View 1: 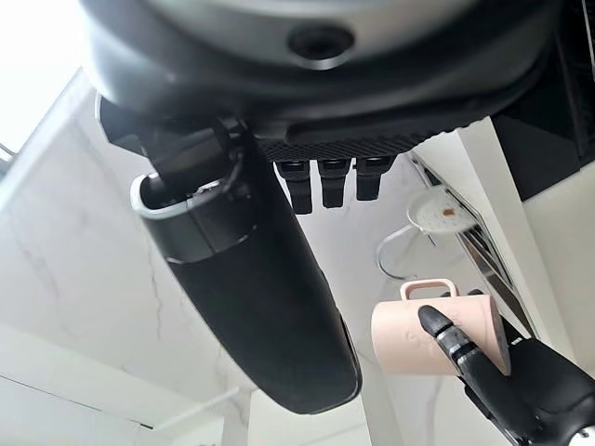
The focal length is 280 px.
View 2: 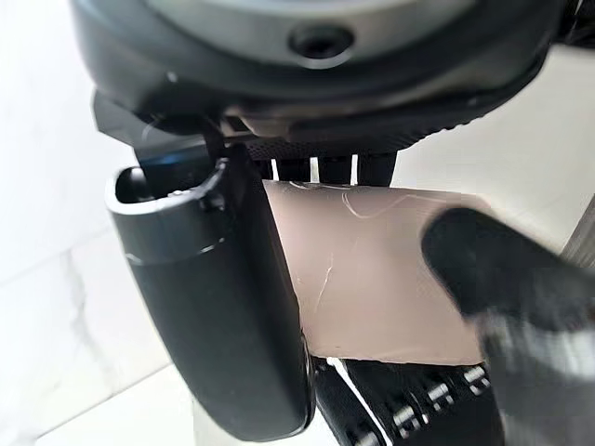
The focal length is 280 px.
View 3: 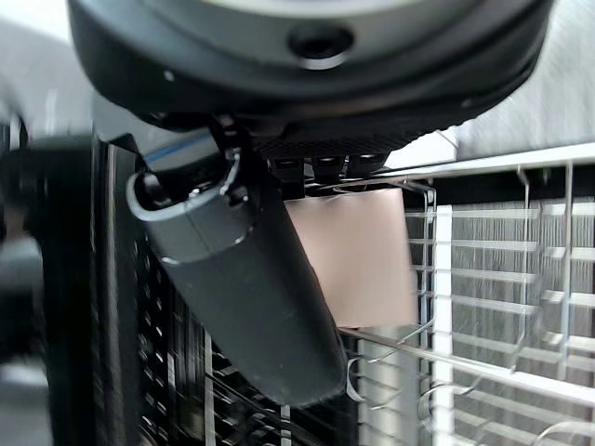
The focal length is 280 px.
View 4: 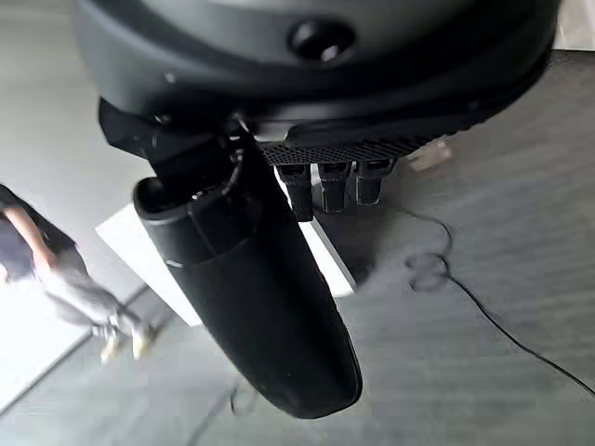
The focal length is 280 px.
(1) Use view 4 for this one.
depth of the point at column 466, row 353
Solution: 0.740 m.
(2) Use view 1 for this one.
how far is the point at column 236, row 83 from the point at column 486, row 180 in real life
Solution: 0.395 m.
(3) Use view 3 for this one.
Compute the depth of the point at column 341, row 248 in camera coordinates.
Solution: 0.108 m.
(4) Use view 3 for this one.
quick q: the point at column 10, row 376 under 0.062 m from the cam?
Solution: No.
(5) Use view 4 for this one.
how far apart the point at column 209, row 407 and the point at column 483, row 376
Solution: 0.987 m.
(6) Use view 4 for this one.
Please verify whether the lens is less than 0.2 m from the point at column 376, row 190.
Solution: Yes.
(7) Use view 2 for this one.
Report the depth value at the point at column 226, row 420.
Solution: 0.077 m.
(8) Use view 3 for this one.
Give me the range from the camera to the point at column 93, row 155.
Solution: 0.122 m.
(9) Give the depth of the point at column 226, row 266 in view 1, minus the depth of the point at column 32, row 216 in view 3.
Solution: -0.051 m.
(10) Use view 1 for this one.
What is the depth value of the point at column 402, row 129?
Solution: 0.059 m.
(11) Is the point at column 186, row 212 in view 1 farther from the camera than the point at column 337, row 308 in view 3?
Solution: No.
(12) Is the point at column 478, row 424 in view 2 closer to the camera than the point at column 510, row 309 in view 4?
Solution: Yes.
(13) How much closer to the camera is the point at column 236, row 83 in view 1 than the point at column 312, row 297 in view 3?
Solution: 0.023 m.
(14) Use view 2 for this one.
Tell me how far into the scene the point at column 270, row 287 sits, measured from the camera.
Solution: 0.067 m.
